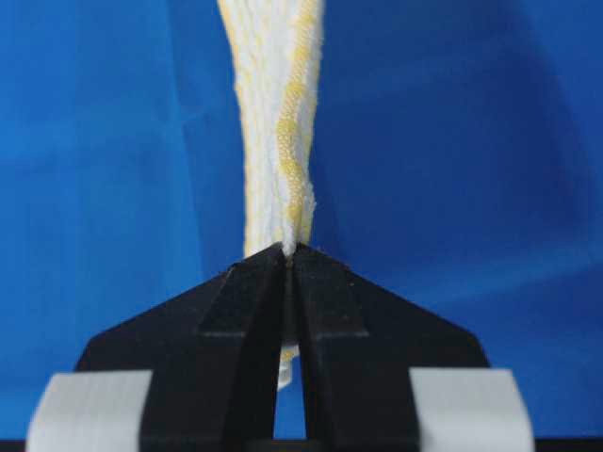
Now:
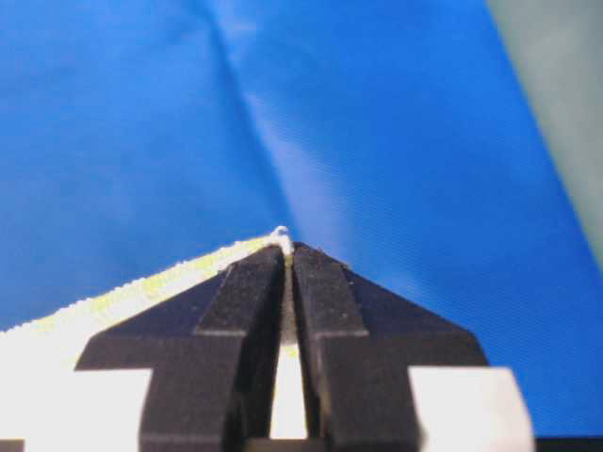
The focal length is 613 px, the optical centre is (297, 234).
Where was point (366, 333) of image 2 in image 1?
on the gripper
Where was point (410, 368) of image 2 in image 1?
on the gripper
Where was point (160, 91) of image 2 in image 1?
out of view
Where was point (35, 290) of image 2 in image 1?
out of view
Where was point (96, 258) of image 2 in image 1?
out of view
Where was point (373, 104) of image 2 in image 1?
out of view
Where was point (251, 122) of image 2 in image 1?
out of view
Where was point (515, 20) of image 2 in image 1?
out of view
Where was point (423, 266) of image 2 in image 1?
out of view
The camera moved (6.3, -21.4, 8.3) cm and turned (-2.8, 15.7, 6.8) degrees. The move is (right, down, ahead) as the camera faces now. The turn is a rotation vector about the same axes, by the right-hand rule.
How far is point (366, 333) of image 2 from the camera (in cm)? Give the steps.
In image 1: it moves with the camera, so can't triangulate
Depth ≈ 8.5 cm
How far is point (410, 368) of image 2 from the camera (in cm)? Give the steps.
In image 1: it moves with the camera, so can't triangulate
Depth ≈ 7.8 cm
